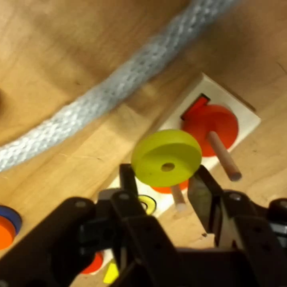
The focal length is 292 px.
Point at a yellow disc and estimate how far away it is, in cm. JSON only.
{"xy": [166, 149], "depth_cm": 14.8}
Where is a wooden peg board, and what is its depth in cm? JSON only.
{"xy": [208, 88], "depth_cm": 19.1}
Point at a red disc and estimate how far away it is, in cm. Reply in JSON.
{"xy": [225, 123], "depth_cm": 19.1}
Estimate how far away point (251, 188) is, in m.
0.25
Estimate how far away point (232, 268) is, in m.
0.09
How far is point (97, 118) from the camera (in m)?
0.21
